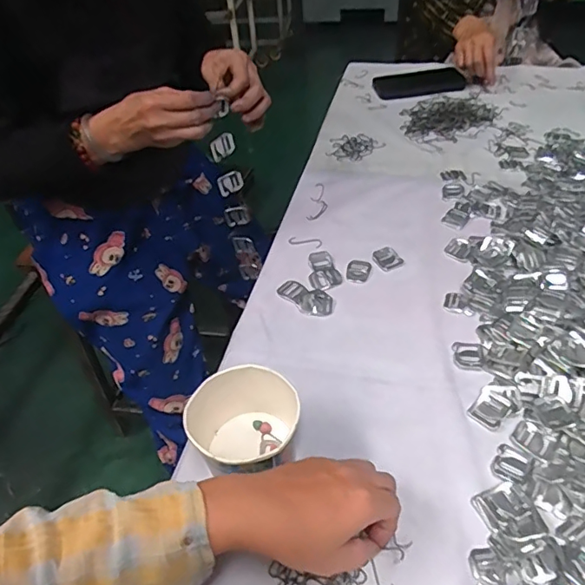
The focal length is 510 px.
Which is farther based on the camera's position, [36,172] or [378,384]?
[36,172]

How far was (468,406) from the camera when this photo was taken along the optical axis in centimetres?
48.8

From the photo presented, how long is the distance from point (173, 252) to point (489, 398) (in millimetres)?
561

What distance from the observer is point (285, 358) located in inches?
21.26

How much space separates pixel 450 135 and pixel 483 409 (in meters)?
0.53

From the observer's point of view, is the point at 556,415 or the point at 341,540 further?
the point at 556,415

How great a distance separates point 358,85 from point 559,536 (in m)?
0.87

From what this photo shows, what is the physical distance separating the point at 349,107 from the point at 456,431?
675mm

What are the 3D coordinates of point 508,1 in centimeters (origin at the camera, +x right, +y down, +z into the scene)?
(46.5, -62.8, 109.5)

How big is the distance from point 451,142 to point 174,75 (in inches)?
18.03

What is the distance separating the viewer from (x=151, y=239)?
82.2cm

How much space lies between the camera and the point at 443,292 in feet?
1.96

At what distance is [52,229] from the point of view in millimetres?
776

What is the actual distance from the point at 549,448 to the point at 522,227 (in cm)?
30.1

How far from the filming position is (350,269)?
2.078ft

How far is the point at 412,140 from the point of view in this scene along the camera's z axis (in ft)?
2.80

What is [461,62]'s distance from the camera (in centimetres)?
95.6

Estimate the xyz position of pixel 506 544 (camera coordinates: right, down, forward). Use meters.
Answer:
(0.166, 0.196, 0.394)

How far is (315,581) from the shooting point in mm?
388

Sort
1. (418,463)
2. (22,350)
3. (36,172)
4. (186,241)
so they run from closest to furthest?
(418,463), (36,172), (186,241), (22,350)

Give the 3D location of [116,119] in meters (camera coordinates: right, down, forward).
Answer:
(-0.204, -0.201, 0.590)

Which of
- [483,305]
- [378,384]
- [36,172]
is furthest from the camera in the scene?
[36,172]

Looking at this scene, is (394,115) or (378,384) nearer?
(378,384)
